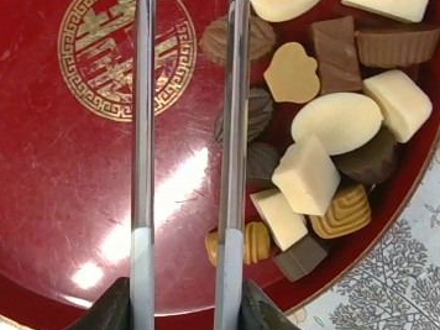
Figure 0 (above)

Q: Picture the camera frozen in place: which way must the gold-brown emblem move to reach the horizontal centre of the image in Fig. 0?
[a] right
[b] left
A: [a] right
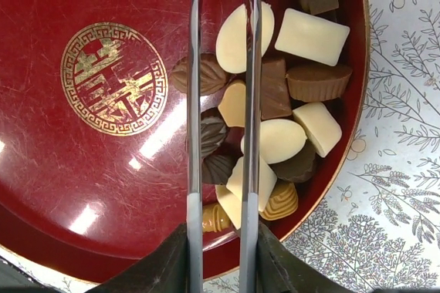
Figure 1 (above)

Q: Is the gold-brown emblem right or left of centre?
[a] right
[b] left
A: [b] left
